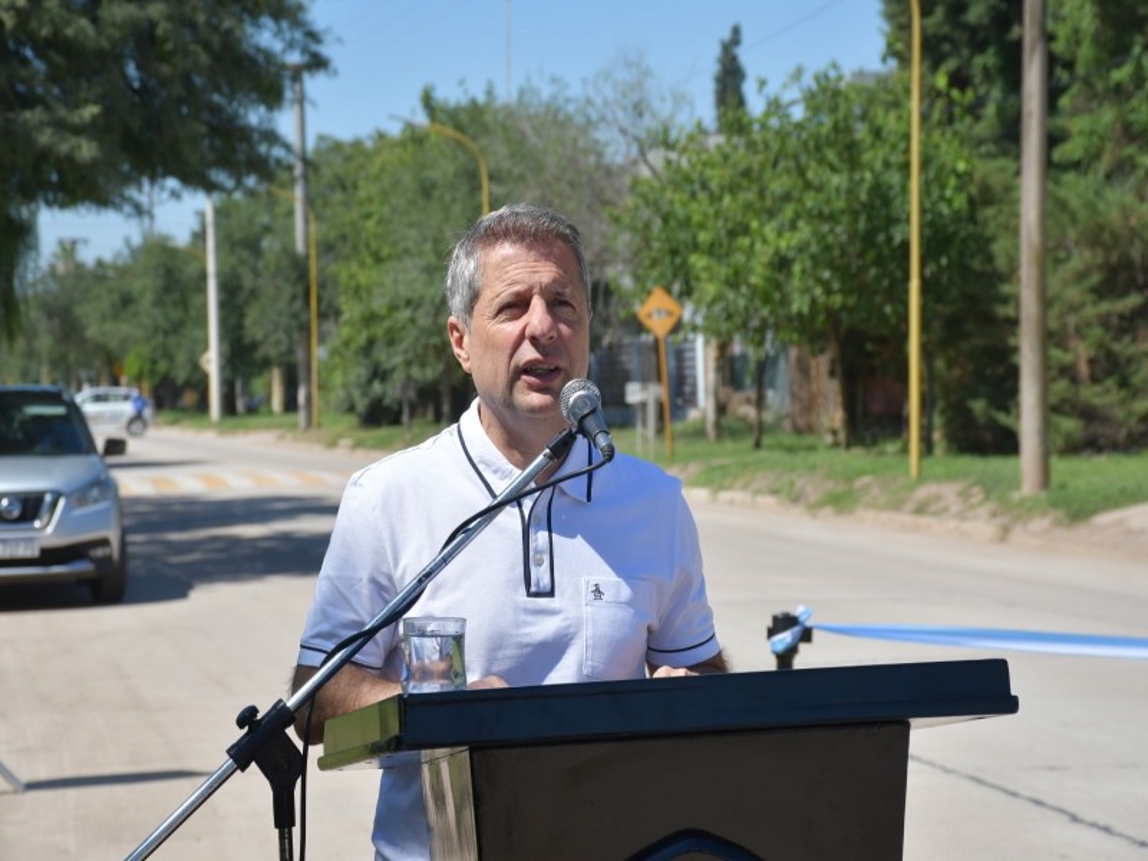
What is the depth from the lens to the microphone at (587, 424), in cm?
256.4
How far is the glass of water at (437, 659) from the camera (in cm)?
245.9
